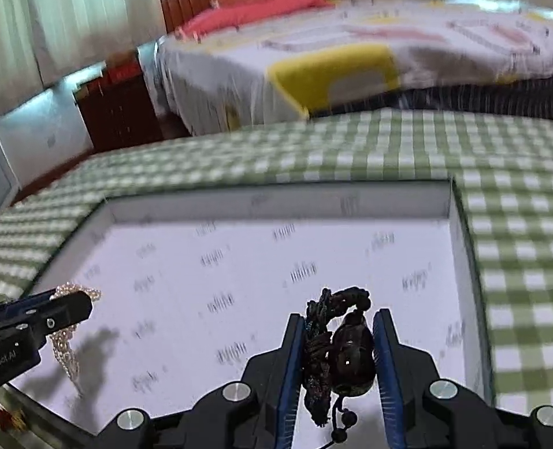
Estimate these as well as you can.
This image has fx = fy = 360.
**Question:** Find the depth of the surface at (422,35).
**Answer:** 62.0 centimetres.

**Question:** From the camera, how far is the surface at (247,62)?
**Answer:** 56.3 centimetres.

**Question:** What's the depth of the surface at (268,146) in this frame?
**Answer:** 43.4 centimetres.

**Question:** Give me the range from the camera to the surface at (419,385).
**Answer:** 7.3 centimetres.

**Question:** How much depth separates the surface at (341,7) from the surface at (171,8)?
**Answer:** 39.0 centimetres.

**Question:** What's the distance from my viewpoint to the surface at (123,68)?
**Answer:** 187.9 centimetres.

